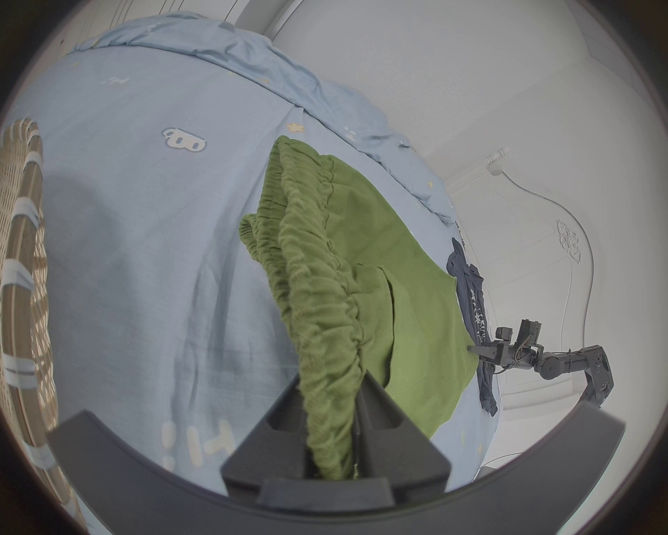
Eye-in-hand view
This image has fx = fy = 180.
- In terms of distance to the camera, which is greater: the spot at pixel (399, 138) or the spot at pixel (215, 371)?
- the spot at pixel (399, 138)
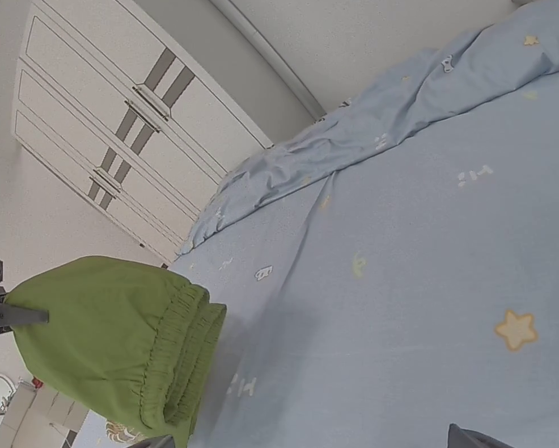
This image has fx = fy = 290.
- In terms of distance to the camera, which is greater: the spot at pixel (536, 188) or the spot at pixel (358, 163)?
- the spot at pixel (358, 163)
